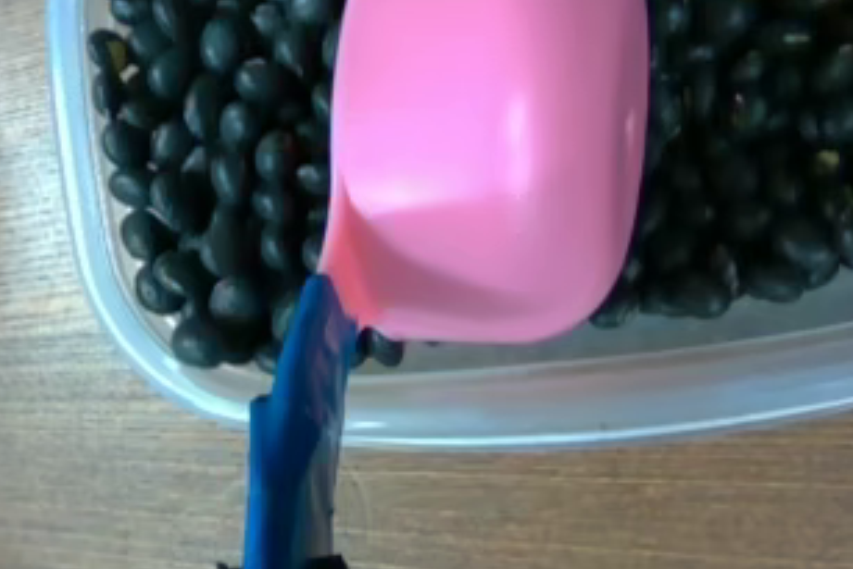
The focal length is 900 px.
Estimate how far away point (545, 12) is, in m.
0.122
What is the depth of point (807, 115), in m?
0.153
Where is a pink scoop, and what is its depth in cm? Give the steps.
Pixel: (493, 48)
Edges: (335, 105), (642, 127)
Apparent size = √((642 - 335)² + (127 - 105)²) = 308 px
Actual size ≈ 4.4 cm
Distance from the camera = focal length × actual size / apparent size = 900 × 4.4 / 308 = 12.9 cm
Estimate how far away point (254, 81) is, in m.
0.154
